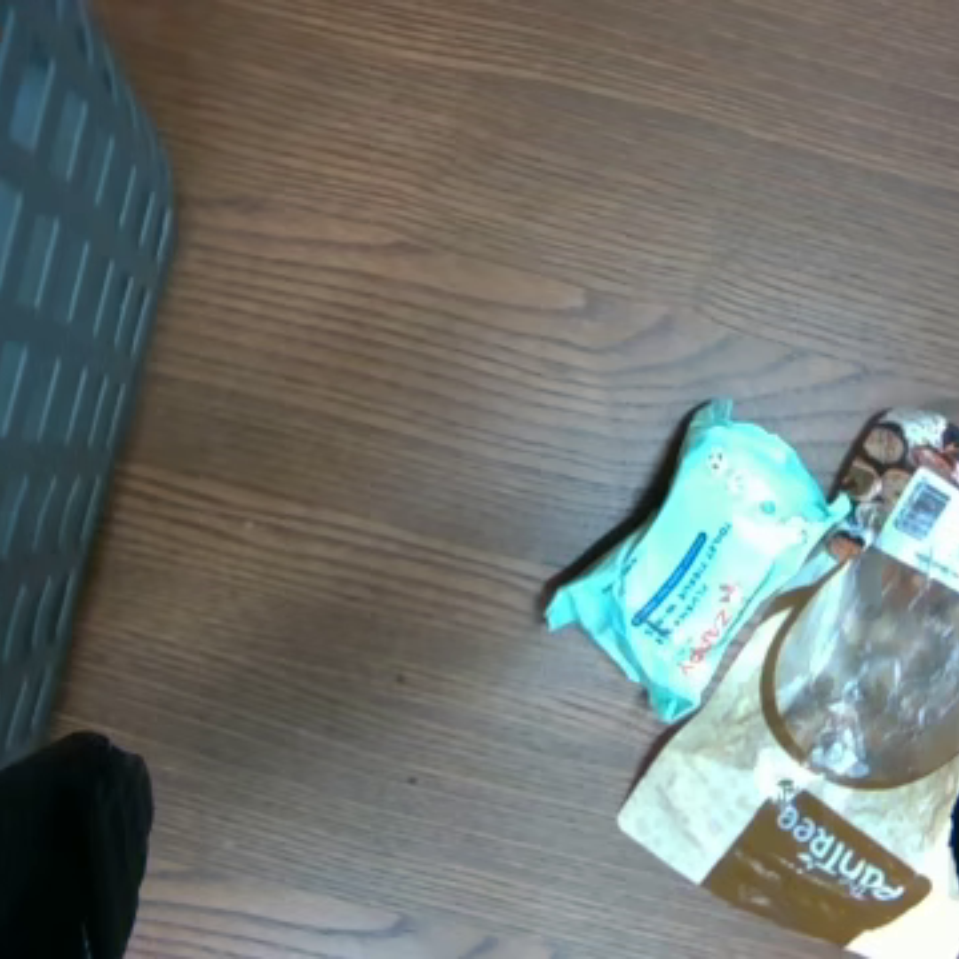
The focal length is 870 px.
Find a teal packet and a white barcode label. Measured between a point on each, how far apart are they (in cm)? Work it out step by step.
Teal packet: pixel (661, 600), depth ~ 35.3 cm
White barcode label: pixel (947, 536), depth ~ 36.1 cm
Offset in the image plane ~ 12.3 cm
Depth offset = 36.1 - 35.3 = 0.8 cm
Total distance = sqrt(offset in the image plane**2 + depth offset**2) = sqrt(12.3**2 + 0.8**2) = 12.3 cm
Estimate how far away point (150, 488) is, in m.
0.373
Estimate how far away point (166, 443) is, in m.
0.373
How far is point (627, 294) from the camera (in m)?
0.389
